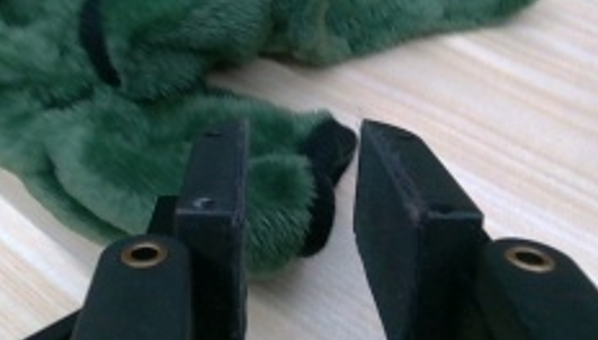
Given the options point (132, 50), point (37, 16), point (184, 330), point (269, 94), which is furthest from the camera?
point (269, 94)

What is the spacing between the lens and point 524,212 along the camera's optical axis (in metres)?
0.181

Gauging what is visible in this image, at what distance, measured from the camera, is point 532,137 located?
197mm

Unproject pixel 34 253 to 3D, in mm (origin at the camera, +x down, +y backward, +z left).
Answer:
(24, -157, 76)

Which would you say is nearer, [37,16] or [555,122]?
[37,16]

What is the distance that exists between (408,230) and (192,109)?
3.94 inches

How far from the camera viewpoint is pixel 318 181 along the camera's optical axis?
0.132 meters

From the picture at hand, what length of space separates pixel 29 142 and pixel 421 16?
144 mm

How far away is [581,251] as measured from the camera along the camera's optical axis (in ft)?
0.580

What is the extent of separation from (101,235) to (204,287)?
0.308 ft

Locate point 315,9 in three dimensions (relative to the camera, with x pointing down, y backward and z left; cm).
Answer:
(-5.1, -17.5, -0.5)

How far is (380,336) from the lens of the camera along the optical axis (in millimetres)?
157

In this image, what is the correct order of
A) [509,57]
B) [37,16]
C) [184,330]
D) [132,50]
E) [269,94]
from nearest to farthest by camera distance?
[184,330] → [132,50] → [37,16] → [269,94] → [509,57]

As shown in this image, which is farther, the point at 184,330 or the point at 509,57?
the point at 509,57

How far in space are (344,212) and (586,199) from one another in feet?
0.257

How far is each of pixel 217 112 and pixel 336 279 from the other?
59mm

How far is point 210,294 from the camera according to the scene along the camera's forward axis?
73 mm

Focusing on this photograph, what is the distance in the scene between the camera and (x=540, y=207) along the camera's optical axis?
0.183 metres

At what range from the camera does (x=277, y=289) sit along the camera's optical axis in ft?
0.525

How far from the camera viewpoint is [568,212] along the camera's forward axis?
0.183 m

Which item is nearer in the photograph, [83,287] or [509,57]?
[83,287]

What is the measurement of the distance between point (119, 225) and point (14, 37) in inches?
2.58

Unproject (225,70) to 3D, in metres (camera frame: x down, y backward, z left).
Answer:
(-0.036, -0.197, 0.027)
